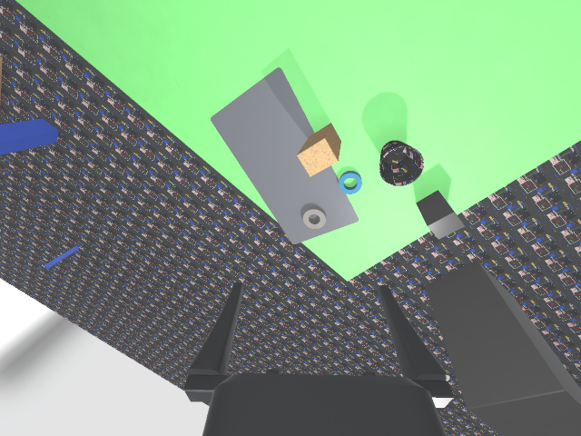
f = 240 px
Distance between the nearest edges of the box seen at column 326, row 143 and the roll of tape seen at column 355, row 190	7.1 cm
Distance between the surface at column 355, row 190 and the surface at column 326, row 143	21.1 cm
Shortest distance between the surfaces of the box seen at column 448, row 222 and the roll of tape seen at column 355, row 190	14.2 cm
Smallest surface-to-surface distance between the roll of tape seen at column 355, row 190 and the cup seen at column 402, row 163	5.9 cm
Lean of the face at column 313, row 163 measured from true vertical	90°
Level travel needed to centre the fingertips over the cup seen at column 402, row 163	13.1 cm
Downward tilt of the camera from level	57°
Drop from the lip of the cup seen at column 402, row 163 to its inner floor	10.0 cm
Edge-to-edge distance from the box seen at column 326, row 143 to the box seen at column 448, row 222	24.1 cm
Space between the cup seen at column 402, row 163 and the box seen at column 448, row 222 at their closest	10.0 cm
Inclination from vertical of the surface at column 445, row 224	90°
